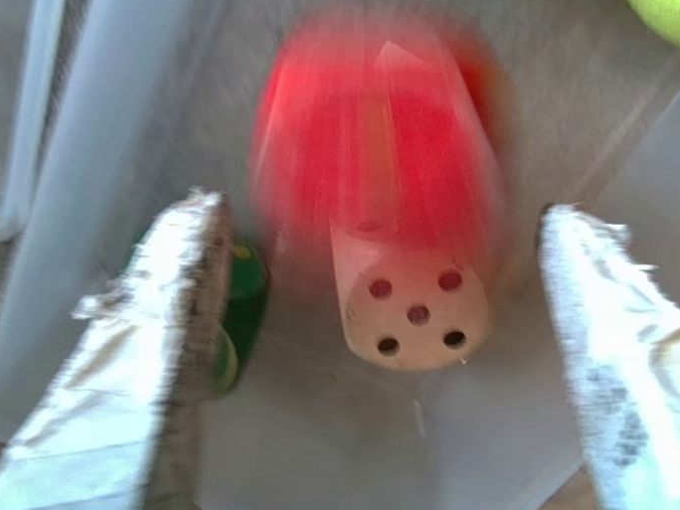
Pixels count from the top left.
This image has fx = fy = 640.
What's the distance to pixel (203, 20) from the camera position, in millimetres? 210mm
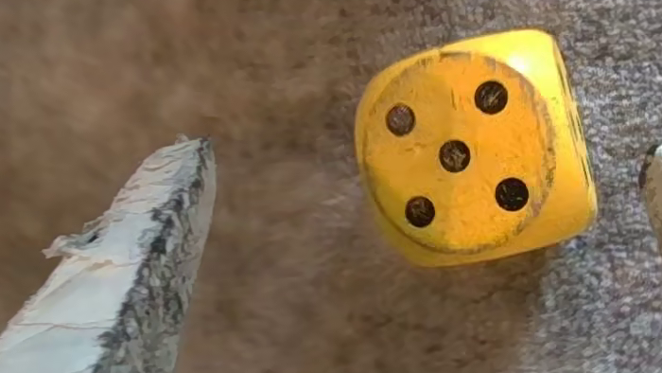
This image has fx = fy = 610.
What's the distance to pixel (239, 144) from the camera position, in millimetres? 227mm
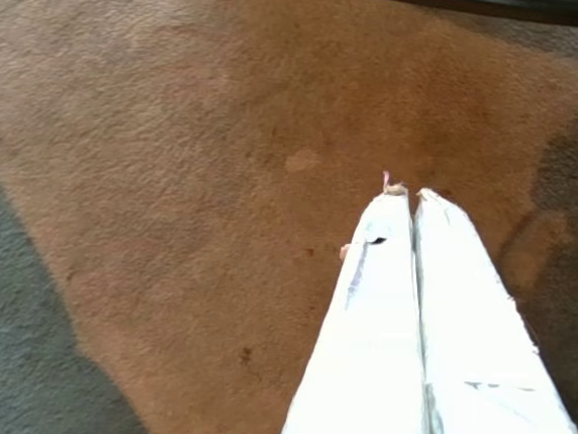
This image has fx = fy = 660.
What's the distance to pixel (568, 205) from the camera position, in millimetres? 530mm
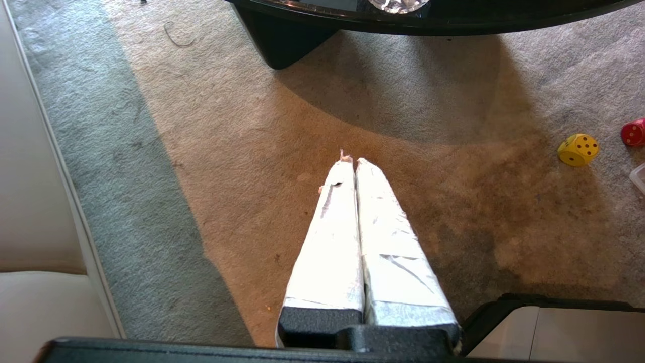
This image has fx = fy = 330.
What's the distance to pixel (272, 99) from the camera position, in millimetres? 744mm
